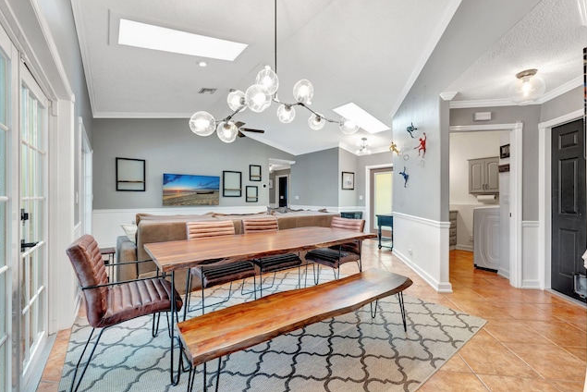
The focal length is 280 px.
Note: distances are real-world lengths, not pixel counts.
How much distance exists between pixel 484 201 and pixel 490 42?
3.90 meters

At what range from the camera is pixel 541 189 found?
10.5 ft

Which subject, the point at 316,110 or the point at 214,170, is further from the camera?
the point at 214,170

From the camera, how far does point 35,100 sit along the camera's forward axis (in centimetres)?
183

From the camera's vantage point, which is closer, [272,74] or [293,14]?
[272,74]

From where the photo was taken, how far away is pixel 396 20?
2.97 meters

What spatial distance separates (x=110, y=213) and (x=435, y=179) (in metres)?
6.25

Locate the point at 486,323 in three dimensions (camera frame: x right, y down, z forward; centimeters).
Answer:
(166, 109, 240)

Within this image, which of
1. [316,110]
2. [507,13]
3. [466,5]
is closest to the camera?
[507,13]

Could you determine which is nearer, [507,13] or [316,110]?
[507,13]

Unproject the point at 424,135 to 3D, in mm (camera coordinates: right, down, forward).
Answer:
(1686, -777, 3570)

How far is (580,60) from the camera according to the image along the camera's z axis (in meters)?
2.37

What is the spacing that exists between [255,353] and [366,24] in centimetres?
339

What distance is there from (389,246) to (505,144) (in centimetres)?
280

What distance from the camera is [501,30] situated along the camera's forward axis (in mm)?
2075

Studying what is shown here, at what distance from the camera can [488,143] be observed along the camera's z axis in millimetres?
5197

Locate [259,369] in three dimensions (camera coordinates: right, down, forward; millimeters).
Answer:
(-217, 1101, 1765)

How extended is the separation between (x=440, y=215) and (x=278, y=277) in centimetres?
215

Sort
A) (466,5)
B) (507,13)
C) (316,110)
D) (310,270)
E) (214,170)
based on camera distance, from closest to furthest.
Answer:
(507,13) < (466,5) < (310,270) < (316,110) < (214,170)

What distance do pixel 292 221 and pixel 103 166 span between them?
14.8 feet

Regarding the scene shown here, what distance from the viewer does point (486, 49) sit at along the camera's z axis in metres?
2.27

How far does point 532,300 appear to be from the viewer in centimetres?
292

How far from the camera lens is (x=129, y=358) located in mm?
1873
